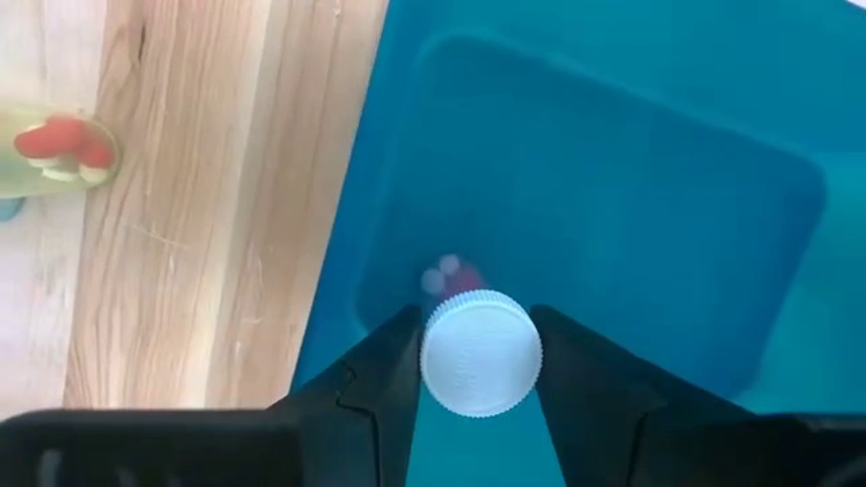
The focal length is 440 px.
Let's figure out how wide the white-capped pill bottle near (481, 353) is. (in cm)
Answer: 2.6 cm
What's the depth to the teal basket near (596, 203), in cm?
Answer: 15.7 cm
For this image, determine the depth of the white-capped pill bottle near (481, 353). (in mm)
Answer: 91 mm
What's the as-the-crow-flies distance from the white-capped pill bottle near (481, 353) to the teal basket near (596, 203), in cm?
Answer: 8.9 cm
